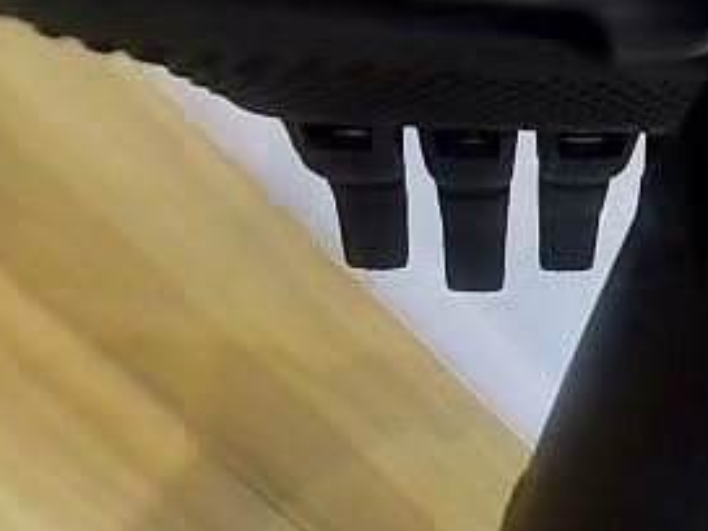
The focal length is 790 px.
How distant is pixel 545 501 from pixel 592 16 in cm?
5.0

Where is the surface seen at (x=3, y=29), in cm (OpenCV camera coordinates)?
(-10.6, -7.4, 28.5)

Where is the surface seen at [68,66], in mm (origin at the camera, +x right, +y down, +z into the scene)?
(-88, -64, 287)

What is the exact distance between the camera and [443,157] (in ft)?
0.472

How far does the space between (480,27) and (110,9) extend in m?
0.027

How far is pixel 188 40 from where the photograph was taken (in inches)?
2.63

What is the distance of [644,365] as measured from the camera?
0.064 m

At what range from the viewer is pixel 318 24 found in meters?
0.062

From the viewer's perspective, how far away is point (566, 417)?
7.8cm

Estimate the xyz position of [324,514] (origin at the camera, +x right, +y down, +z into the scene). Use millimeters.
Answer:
(-10, 93, 306)

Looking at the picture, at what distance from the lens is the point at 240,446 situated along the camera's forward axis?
0.996ft

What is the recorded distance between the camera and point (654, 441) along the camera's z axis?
0.210ft

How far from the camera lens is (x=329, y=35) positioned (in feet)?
0.207

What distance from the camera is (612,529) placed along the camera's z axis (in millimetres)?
70
